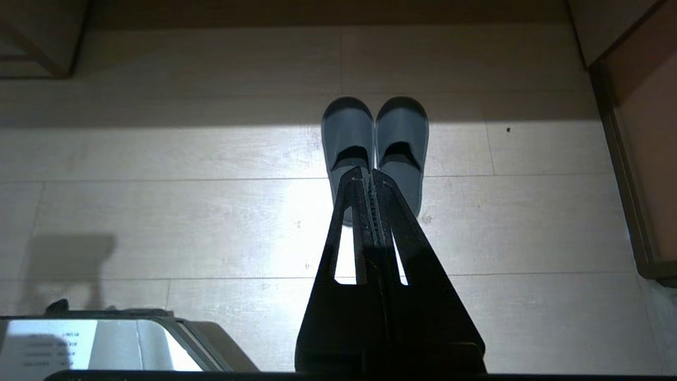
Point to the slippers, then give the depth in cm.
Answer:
[375, 138], 71.2 cm

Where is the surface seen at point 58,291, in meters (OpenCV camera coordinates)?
(-0.525, 0.188, 0.628)

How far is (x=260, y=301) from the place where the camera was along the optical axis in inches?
24.55

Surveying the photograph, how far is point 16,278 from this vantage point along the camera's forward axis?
634 mm

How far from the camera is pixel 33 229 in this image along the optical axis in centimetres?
66.4

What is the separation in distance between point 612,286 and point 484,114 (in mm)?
407

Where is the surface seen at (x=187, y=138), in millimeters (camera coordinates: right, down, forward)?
(-325, -110, 724)

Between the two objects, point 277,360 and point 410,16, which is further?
point 410,16

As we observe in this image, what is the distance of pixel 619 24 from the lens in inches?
26.33

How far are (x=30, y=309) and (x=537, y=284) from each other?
92.6 cm

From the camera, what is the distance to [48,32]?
27.66 inches

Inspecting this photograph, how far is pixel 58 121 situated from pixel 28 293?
35.9 cm

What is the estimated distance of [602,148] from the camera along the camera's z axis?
27.85 inches

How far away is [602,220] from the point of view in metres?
0.66

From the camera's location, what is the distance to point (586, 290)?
623mm

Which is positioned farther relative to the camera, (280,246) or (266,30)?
(266,30)

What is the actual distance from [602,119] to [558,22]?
0.854ft
